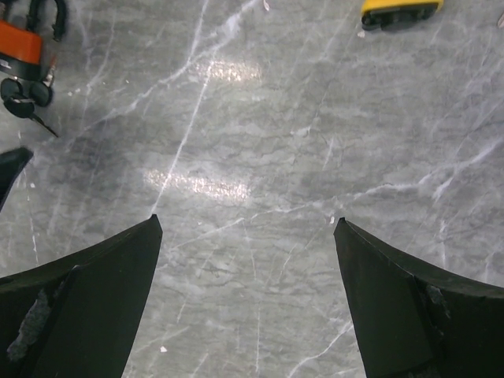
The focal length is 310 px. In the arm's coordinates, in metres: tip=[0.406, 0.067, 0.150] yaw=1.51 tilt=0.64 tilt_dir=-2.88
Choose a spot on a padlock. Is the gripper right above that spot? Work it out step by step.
Padlock: pixel (21, 46)
Where the gripper would land: (288, 169)
Gap right in the image: about -0.241 m
Gap up in the image: about 0.108 m
Image right, in the arm's axes = (cos(yaw), sin(yaw)) = (cos(1.51), sin(1.51)) = (0.061, 0.998)
Image up, in the arm's axes = (-sin(yaw), cos(yaw)) = (-0.998, 0.061)
Move = gap right * image right + gap up * image up = -0.241 * (0.061, 0.998) + 0.108 * (-0.998, 0.061) = (-0.122, -0.234) m
Goal = tip + move = (0.406, 0.067) + (-0.122, -0.234) = (0.284, -0.167) m
Distance to move = sqrt((-0.122)^2 + (-0.234)^2) = 0.264 m
Lined up (within 0.02 m)? 0.264 >= 0.02, so no
